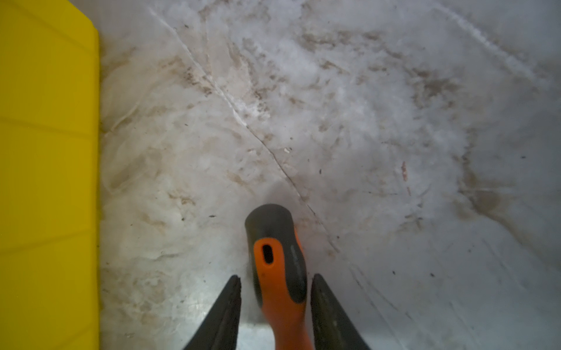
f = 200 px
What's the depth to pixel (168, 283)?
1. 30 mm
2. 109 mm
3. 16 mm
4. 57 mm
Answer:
2
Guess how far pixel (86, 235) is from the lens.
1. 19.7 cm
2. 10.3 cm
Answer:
2
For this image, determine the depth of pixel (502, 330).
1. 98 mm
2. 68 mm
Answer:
1
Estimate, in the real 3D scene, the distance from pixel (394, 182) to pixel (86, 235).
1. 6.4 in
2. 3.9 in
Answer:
1
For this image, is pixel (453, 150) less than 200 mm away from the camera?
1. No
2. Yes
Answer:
2
